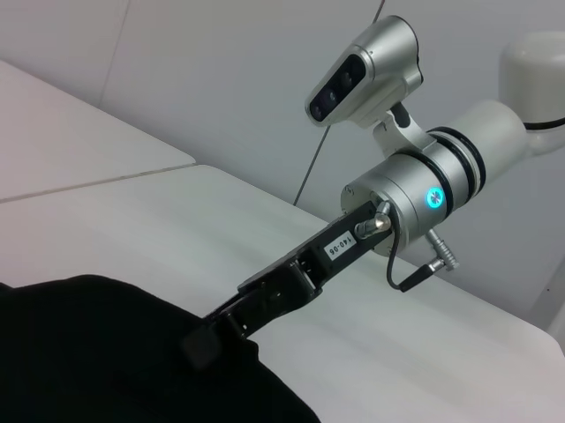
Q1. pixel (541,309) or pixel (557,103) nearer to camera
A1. pixel (557,103)

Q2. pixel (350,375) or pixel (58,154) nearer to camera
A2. pixel (350,375)

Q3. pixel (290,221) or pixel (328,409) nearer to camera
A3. pixel (328,409)

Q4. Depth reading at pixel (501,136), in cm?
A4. 40.7

